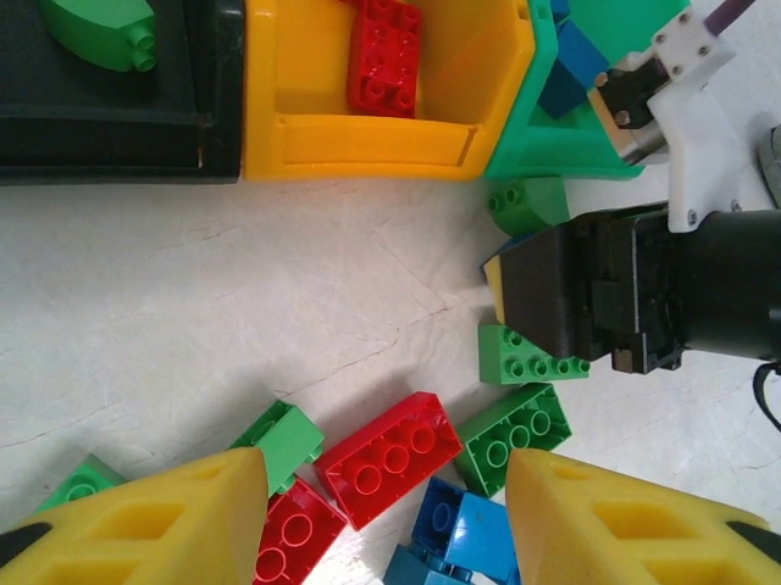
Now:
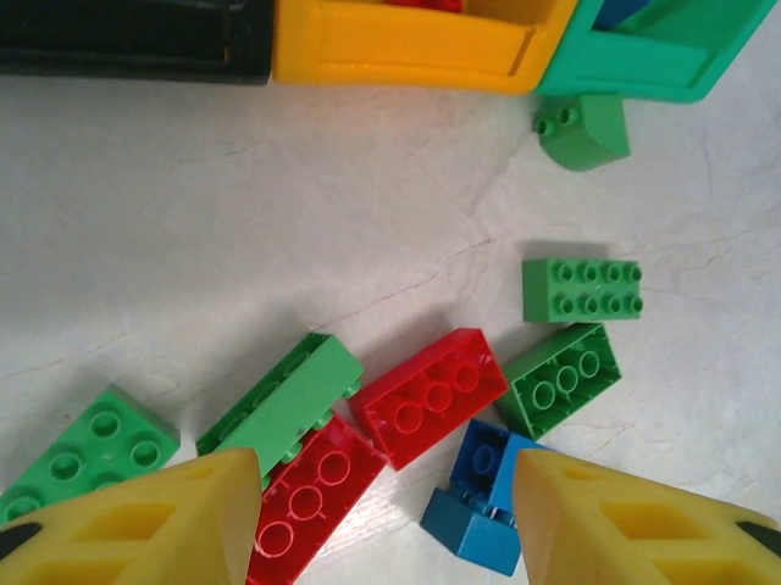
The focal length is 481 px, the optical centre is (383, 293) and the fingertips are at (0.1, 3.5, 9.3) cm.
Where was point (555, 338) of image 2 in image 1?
[509, 398]
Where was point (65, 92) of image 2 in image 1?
[57, 192]
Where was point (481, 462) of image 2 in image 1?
[439, 519]
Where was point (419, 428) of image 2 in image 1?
[378, 489]
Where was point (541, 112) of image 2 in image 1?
[491, 192]
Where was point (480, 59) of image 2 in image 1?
[430, 153]
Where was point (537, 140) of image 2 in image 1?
[490, 216]
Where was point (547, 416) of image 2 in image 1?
[501, 473]
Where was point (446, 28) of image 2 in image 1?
[397, 131]
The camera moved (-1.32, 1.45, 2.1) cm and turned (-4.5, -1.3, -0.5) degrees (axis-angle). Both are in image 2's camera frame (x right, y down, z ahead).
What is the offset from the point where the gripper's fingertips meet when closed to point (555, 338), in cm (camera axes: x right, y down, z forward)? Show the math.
In image 1: (509, 398)
Lens distortion: small
Corrected for the turn = (509, 398) rotated by (4.5, 1.3, 0.5) degrees = (518, 361)
Parallax in x = 518 − 555 = -37 px
Pixels from centre = 518 − 383 = 135 px
Depth = (focal length × move right − pixels from centre × move ahead) ÷ parallax = (481 × (-1.32) − 135 × 2.1) ÷ (-37) = (-634.92 − 283.5) ÷ (-37) = -918.42 ÷ (-37) = 24.8 cm
Right of the camera = (x − centre x) × depth ÷ focal length = (555 − 383) × 24.8 ÷ 481 = 8.9 cm
Down from the camera = (y − centre y) × depth ÷ focal length = (338 − 293) × 24.8 ÷ 481 = 2.3 cm
Offset = (right, down, depth) − fingertips = (8.9, 2.3, 24.8) − (0.1, 3.5, 9.3) = (8.8, -1.2, 15.5) cm
Is that point where the fingertips would close? no
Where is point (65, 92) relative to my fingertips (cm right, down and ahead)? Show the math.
In image 1: (57, 192)
Lens distortion: small
Corrected for the turn = (57, 192) rotated by (4.5, 1.3, 0.5) degrees = (67, 151)
Parallax in y = 151 − 92 = 59 px
Pixels from centre = 151 − 293 = -142 px
Depth = (focal length × move down − pixels from centre × move ahead) ÷ parallax = (481 × 1.45 − (-142) × 2.1) ÷ 59 = (697.45 − (-298.2)) ÷ 59 = 995.65 ÷ 59 = 16.9 cm
Right of the camera ≈ -11.3 cm
Down from the camera ≈ -7.2 cm
Offset = (right, down, depth) − fingertips = (-11.3, -7.2, 16.9) − (0.1, 3.5, 9.3) = (-11.4, -10.7, 7.6) cm
Is that point where the fingertips would close? no
